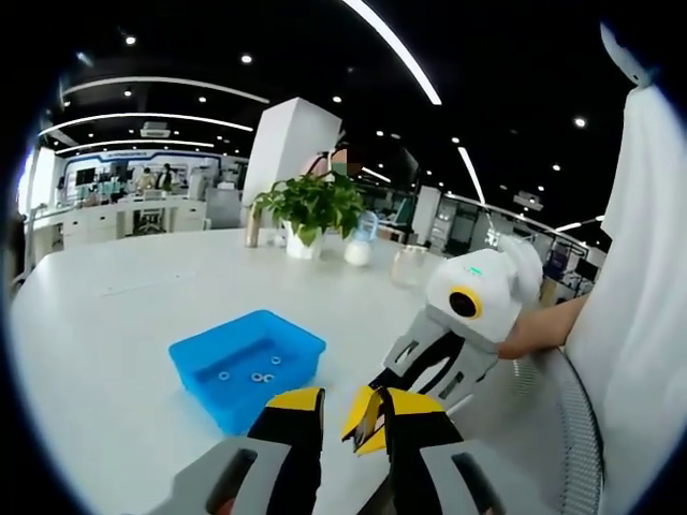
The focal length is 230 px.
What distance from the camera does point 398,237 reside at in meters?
2.596

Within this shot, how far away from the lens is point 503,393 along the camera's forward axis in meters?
0.299

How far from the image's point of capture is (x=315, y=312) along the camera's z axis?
1.500 ft

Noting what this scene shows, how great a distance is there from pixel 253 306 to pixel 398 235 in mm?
2364

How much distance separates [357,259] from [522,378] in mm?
663

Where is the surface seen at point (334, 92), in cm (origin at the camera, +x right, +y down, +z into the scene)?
(-32.5, -264.6, 238.3)

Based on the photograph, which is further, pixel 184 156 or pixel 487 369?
pixel 184 156

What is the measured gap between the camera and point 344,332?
0.414 metres

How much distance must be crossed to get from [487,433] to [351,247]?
73.1 centimetres

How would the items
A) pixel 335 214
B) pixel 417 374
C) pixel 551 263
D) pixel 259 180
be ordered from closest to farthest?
pixel 417 374 < pixel 335 214 < pixel 259 180 < pixel 551 263

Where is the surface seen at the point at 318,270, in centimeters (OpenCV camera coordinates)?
(-12.3, -2.7, 70.9)

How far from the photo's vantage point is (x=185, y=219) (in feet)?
6.297

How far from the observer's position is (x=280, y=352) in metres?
0.311

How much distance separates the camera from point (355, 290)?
62.4 cm

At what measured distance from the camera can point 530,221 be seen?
426.0 centimetres

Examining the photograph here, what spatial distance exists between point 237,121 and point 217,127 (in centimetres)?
53.3

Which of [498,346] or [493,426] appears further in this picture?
[493,426]

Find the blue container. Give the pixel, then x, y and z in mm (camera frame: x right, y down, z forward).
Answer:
[220,399], at (-157, 138, 198)
